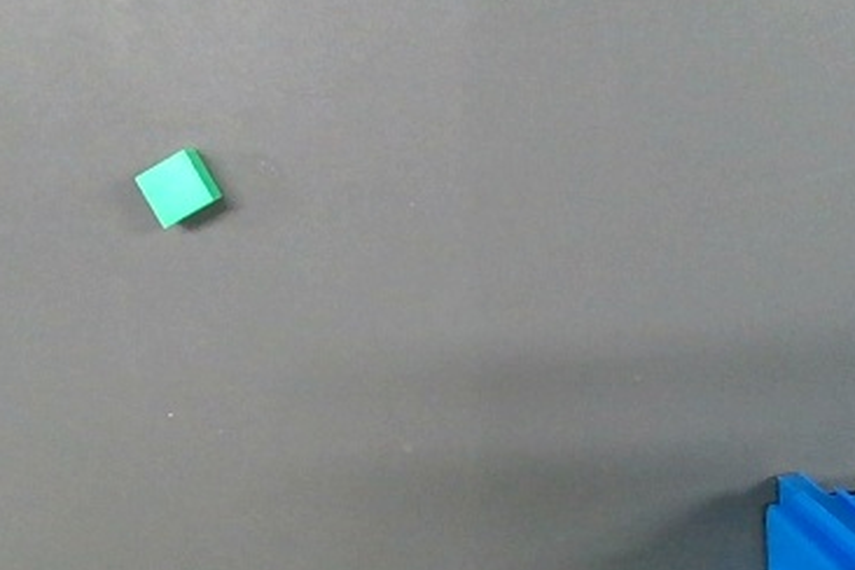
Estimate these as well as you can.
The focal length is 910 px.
Prompt: A puck slides from the green cube @ <178, 188> horizontally toward the left border of the image. Will it go over the image's central vertical line?
Response: No.

Prompt: Where should a robot be, right or left of the green cube @ <178, 188>, to push it away from the side edge of the picture it's nearest?
Response: Left.

